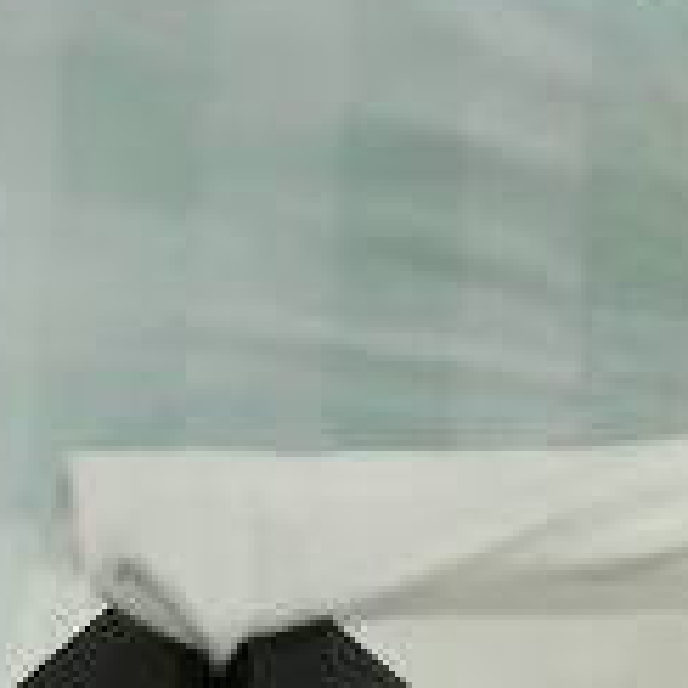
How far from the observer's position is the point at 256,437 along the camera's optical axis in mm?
350

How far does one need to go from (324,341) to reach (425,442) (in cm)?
3.9

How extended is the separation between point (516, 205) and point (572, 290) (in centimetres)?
2.9

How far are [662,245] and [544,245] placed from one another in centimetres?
4.1

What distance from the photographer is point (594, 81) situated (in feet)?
1.35

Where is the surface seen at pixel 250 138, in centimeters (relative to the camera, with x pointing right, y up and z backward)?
(-2.5, 5.5, -36.5)

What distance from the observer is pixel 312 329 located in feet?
1.19

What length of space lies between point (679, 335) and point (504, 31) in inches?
4.06

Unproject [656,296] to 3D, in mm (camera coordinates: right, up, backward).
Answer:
(92, 14, -409)

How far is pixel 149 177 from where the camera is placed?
35.1 cm

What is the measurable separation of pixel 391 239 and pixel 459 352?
36mm

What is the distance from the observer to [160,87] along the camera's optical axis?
0.36 m

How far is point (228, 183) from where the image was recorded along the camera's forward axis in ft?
1.18

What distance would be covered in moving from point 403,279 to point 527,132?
62 mm

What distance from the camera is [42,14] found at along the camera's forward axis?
1.138 feet

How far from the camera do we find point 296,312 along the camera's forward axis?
36.1 centimetres

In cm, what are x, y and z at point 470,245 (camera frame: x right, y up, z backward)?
(3.5, 2.8, -38.6)

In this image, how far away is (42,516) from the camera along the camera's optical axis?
321mm
